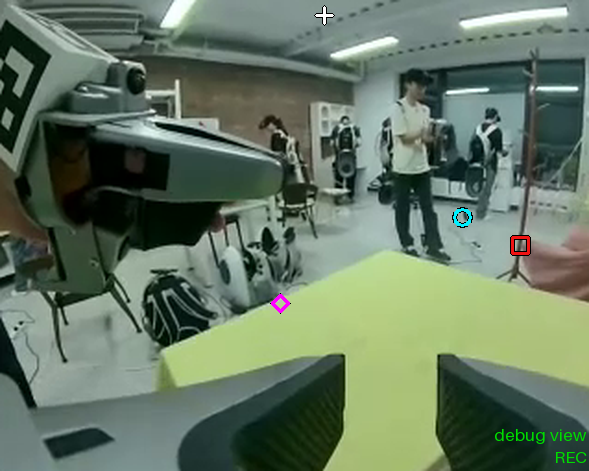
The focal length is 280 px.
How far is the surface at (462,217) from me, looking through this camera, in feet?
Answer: 11.4 feet
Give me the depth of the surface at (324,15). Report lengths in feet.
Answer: 10.6 feet
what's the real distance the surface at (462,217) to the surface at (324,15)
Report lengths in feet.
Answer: 11.3 feet
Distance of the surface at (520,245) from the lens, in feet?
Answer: 4.8 feet
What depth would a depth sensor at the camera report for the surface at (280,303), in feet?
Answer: 1.9 feet
